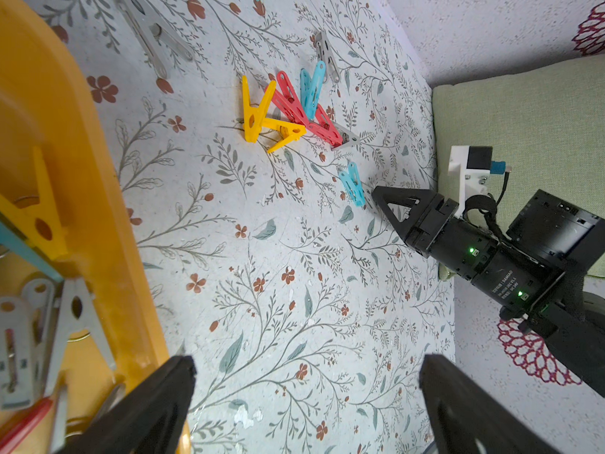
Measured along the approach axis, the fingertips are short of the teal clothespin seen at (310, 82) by 0.281 meters.
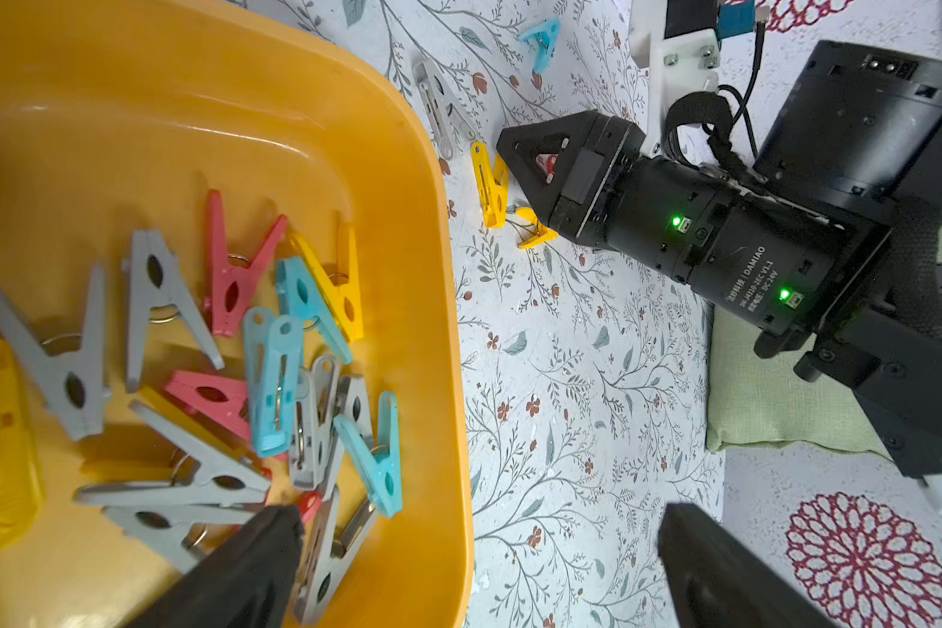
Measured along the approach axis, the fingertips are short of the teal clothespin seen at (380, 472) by 0.077 meters.
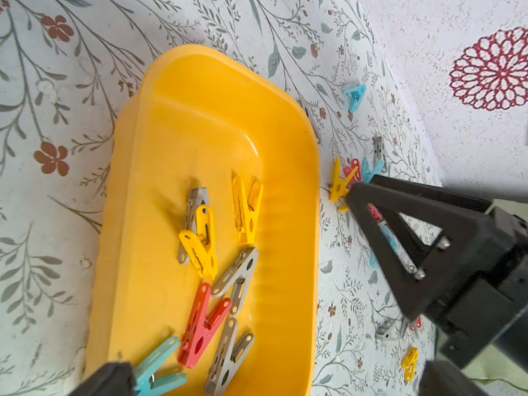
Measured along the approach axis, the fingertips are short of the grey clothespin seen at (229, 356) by 0.113 meters.
